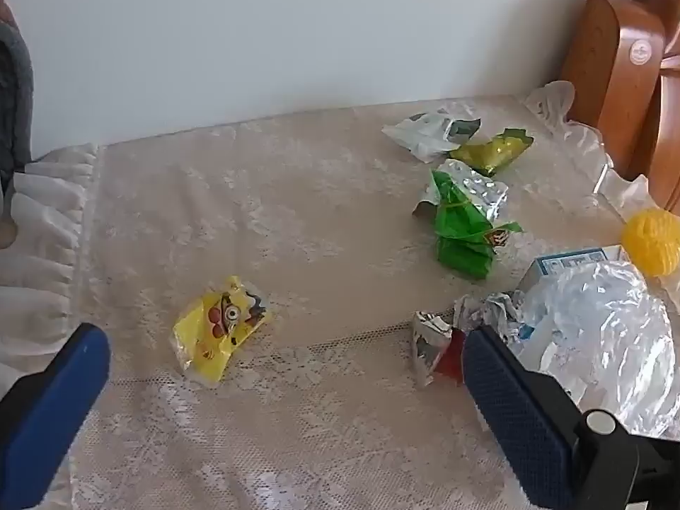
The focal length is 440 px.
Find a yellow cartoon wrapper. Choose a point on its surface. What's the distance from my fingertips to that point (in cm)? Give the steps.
Where the fingertips would meet: pixel (283, 328), depth: about 13.1 cm
Yellow cartoon wrapper: pixel (223, 317), depth: about 29.5 cm
Ahead = object depth - fingertip depth = 29.5 - 13.1 = 16.4 cm
Right of the fingertips: about -4.1 cm
Down from the fingertips: about 3.6 cm
Distance = sqrt(ahead^2 + right^2 + down^2) = sqrt(16.4^2 + (-4.1)^2 + 3.6^2) = 17.3 cm
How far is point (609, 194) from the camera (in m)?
0.416
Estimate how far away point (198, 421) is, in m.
0.275
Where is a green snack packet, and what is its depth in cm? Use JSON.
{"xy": [487, 158], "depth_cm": 42.5}
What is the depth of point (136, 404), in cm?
28.1
